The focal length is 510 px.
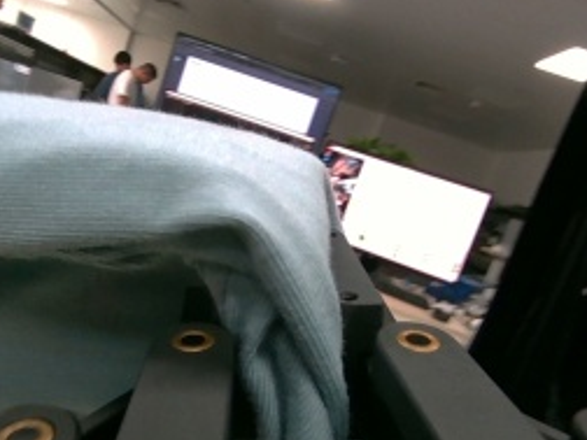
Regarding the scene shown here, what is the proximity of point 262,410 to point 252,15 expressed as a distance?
19.760ft

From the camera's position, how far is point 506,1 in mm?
4195

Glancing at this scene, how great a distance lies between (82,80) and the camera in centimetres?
547.7

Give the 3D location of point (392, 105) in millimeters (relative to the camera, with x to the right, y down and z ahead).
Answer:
(1149, -1353, 6227)

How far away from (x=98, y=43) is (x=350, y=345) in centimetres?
639.6

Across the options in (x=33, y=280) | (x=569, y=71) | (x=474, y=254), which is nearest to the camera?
(x=33, y=280)

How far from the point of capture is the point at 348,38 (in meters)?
5.482

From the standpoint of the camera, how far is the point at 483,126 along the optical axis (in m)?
6.041

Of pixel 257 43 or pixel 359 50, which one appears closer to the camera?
pixel 359 50

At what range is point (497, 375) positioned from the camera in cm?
128.8

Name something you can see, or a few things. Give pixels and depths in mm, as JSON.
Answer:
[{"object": "cloth", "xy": [24, 192], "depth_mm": 66}]

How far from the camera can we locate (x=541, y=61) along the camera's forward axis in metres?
4.919

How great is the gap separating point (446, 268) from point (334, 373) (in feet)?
6.390

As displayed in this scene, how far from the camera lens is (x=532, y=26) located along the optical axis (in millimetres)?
4408

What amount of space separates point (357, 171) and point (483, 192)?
445mm

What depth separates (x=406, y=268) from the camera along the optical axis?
6.457 ft

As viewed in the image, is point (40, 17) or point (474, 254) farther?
point (40, 17)

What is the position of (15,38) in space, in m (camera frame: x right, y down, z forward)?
(-2.959, -1.942, 5.049)
